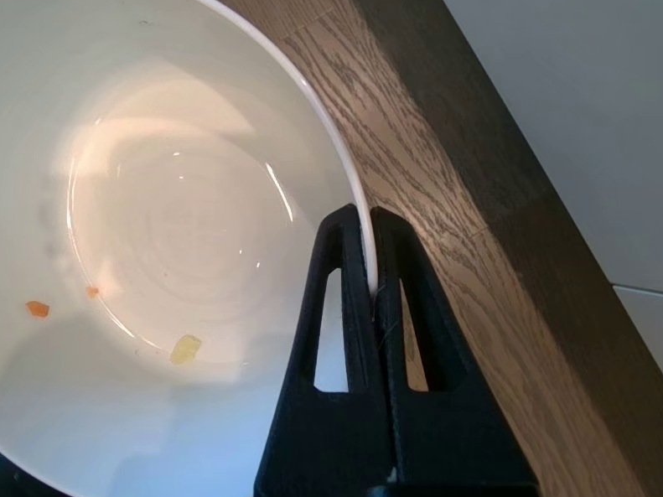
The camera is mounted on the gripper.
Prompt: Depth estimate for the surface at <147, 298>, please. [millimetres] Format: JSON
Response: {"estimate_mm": 181}

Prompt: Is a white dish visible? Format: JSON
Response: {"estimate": true}

